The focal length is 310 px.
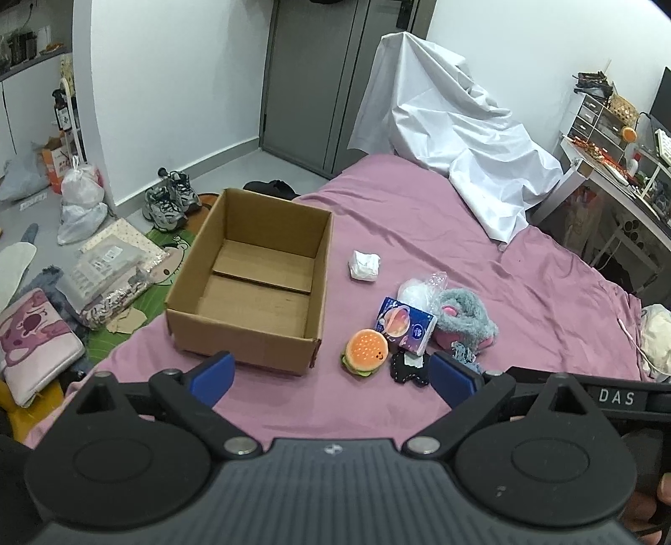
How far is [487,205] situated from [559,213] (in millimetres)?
499

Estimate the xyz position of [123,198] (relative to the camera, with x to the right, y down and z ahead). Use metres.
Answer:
(-0.860, -0.337, 1.043)

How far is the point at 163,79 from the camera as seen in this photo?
883mm

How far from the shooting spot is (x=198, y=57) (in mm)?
946

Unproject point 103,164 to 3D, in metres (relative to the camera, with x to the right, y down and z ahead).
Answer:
(-0.871, -0.440, 0.891)

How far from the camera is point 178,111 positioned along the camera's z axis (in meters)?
1.042

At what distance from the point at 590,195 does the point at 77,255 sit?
1839 mm

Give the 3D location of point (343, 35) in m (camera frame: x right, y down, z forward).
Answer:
(0.046, -1.027, 1.017)

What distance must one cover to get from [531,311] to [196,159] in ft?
4.688

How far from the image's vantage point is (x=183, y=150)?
119.6 cm

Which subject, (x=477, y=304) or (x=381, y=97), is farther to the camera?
(x=381, y=97)

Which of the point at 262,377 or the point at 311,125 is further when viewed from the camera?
the point at 311,125

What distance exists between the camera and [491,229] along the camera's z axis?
1.882 feet

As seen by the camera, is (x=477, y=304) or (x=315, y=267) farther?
(x=315, y=267)

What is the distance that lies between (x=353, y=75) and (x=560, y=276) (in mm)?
1115

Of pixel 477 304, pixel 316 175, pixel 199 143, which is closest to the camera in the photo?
pixel 477 304

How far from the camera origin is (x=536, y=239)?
601 mm

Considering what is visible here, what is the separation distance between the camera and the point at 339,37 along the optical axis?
3.380 ft

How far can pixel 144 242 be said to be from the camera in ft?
3.169

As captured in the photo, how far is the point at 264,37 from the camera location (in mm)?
1142

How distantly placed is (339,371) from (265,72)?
1.540m

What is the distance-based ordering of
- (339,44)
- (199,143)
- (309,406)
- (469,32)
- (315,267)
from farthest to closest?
(199,143) → (339,44) → (469,32) → (315,267) → (309,406)

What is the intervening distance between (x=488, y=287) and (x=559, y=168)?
51.6cm
